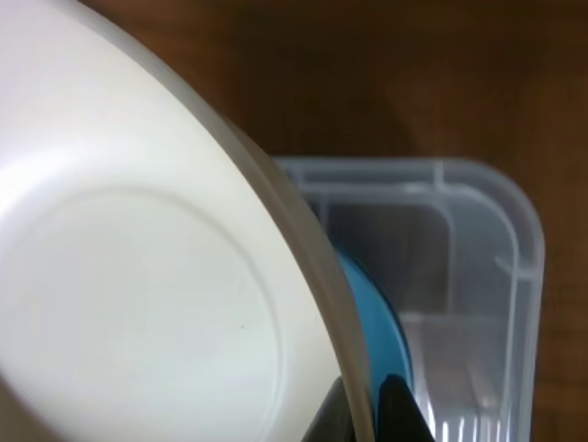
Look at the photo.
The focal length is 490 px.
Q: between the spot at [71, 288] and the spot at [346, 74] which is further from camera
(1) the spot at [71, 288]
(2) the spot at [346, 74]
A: (2) the spot at [346, 74]
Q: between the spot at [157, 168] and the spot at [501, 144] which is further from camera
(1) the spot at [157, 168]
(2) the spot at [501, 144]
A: (2) the spot at [501, 144]
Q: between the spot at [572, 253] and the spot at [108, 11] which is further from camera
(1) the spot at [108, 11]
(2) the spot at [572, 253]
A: (1) the spot at [108, 11]
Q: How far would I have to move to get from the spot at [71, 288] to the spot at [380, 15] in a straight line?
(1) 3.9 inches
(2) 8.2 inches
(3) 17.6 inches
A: (2) 8.2 inches
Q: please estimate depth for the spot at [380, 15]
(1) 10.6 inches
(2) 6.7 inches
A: (1) 10.6 inches
